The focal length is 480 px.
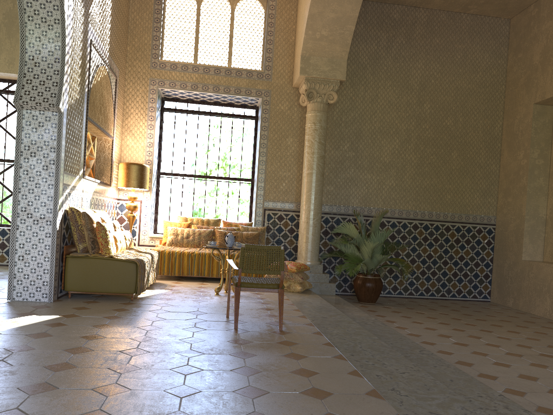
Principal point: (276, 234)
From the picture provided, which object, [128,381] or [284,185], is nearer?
[128,381]

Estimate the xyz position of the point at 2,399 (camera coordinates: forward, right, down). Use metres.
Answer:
(3.74, -2.14, 1.29)

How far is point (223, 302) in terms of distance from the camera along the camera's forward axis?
29.3 feet

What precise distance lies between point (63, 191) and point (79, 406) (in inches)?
210

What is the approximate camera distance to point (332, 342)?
633 cm

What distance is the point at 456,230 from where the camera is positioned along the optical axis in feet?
46.0

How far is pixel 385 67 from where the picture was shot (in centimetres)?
1361

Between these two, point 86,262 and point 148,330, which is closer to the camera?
point 148,330

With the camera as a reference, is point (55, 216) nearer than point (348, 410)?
No

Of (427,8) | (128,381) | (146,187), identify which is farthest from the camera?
(427,8)

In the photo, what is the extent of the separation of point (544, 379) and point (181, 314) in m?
5.30

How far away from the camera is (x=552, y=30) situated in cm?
1221

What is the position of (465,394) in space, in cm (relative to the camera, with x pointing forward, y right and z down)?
(513, 202, 172)

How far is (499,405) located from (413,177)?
9693 millimetres

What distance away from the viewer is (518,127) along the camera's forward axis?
13377 mm

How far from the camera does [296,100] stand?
1330 centimetres

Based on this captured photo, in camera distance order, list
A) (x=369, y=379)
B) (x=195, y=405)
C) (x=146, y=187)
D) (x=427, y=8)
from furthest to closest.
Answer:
1. (x=427, y=8)
2. (x=146, y=187)
3. (x=369, y=379)
4. (x=195, y=405)

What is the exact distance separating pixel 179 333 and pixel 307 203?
6924 millimetres

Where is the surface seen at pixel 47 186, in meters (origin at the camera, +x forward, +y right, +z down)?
(7.77, -3.73, -0.78)

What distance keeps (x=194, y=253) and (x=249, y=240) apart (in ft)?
4.94

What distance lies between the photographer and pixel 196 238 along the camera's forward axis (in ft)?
40.2

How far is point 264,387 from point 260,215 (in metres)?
9.06

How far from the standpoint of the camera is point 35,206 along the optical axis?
306 inches
